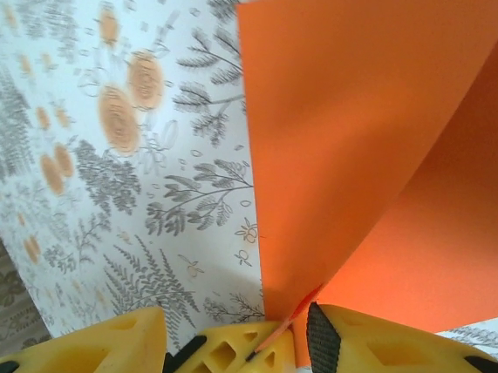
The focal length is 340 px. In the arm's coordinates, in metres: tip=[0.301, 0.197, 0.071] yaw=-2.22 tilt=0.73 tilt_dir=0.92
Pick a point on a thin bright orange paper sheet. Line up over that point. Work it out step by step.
Thin bright orange paper sheet: pixel (360, 71)
Where the gripper would land: (339, 231)
Error right in the image ≈ 0.000 m
Error up in the image ≈ 0.061 m
Image right, in the arm's axes = (cos(yaw), sin(yaw)) = (cos(-2.22), sin(-2.22)) = (-0.605, -0.797)
Image up, in the arm's axes = (-sin(yaw), cos(yaw)) = (0.797, -0.605)
Move = error right × image right + error up × image up = 0.000 × (-0.605, -0.797) + 0.061 × (0.797, -0.605) = (0.049, -0.037) m
New position = tip + move = (0.301, 0.197) + (0.049, -0.037) = (0.350, 0.160) m
Distance to move = √(0.049² + (-0.037)²) = 0.061 m
Lined up before the move (within 0.02 m)? 0.061 ≥ 0.02, so no
